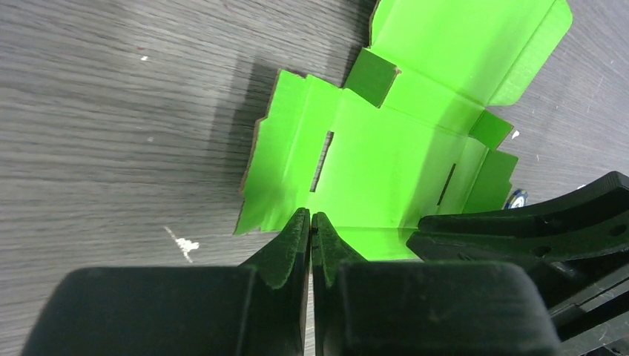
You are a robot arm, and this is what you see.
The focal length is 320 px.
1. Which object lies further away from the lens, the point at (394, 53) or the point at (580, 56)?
the point at (580, 56)
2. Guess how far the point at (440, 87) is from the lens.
193 millimeters
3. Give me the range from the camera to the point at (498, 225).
209 millimeters
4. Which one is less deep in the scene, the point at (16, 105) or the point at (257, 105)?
the point at (16, 105)
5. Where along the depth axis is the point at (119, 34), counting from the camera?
110 millimeters
